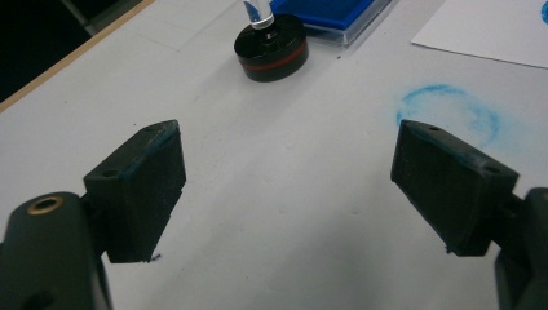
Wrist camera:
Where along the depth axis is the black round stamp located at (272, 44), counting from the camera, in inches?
8 in.
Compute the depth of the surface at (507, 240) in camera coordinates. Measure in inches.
The camera is 3 in from the surface at (507, 240).
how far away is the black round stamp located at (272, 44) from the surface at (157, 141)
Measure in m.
Close to 0.13 m.
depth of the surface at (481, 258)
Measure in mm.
The camera is 107 mm from the surface at (481, 258).
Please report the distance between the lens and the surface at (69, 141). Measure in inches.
The surface at (69, 141) sits about 9 in away.
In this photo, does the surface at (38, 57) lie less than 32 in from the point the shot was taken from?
no
